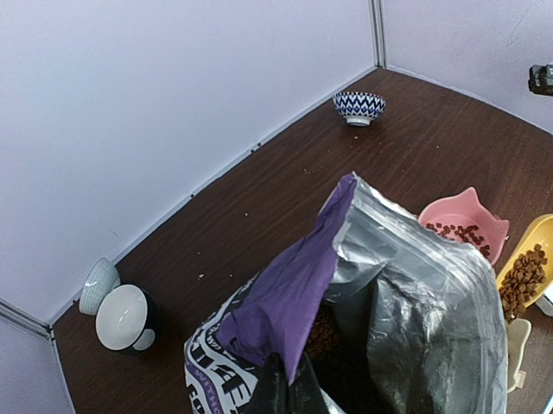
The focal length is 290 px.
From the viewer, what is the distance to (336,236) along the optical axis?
0.124 m

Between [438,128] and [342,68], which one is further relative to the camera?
[342,68]

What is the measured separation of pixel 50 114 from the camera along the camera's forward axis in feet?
1.146

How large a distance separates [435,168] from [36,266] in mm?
809

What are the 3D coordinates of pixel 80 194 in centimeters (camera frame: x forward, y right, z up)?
(45.1, -37.9, 4.1)

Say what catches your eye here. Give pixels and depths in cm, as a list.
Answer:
- food bag [285,302]: 9.8 cm
- counter [259,198]: 54.5 cm

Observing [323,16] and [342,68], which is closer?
[323,16]

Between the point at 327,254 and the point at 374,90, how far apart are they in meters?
0.711

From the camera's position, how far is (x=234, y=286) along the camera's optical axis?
1.448ft

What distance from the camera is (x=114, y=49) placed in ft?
1.217

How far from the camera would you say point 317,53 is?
64.8 cm

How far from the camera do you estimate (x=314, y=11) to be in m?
0.573

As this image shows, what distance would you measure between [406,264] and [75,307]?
2.075 ft

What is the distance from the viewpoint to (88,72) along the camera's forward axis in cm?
36.1

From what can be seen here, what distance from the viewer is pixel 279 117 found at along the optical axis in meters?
0.680

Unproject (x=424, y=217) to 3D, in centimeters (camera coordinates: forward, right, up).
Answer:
(38.2, 20.1, -0.2)

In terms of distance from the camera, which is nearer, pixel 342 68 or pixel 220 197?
pixel 220 197

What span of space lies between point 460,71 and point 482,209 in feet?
1.669
